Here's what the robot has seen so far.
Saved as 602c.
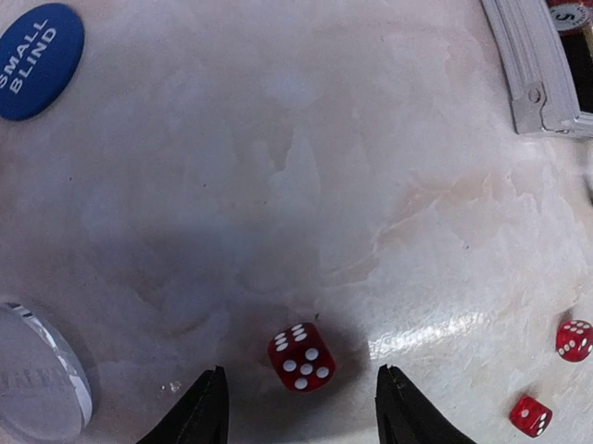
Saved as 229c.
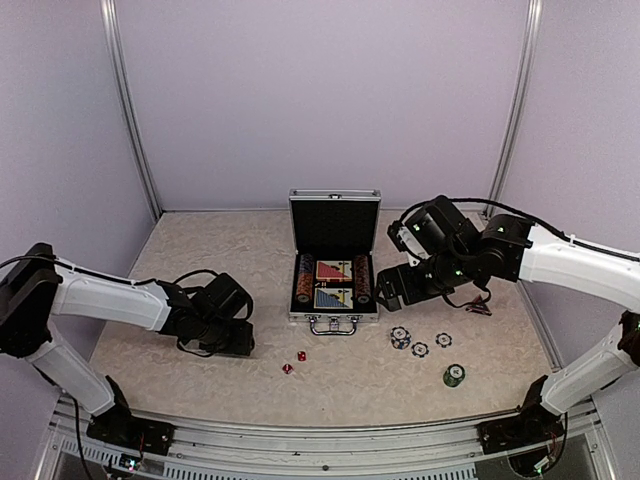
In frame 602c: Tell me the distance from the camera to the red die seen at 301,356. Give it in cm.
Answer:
8.6 cm.
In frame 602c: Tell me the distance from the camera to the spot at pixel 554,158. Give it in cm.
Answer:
11.4 cm.
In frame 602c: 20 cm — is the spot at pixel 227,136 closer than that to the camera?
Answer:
Yes.
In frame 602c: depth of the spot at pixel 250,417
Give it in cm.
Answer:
9.9 cm.
